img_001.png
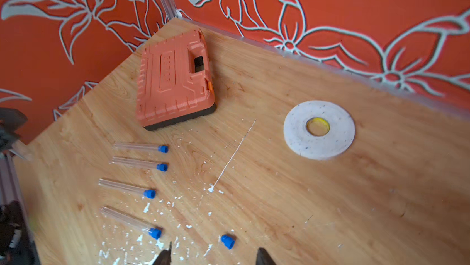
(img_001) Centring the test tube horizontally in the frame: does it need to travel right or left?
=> right
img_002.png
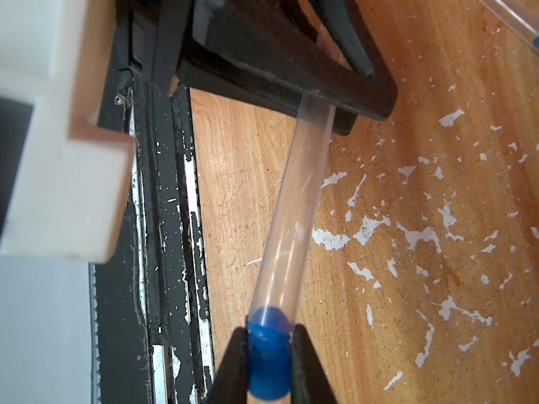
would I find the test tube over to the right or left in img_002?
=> right
